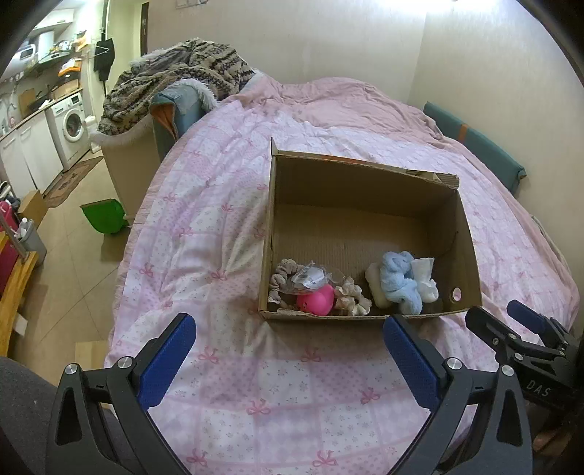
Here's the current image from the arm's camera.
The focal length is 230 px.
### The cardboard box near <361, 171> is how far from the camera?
Close to 26.9 cm.

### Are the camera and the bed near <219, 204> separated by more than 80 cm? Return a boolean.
false

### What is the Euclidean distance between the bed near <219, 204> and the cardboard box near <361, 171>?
approx 24.7 cm

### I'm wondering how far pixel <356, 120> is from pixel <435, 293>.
My estimate is 103.5 cm.

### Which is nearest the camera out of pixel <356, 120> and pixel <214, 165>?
The closer one is pixel <214, 165>.

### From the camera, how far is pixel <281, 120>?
Close to 71.5 cm.

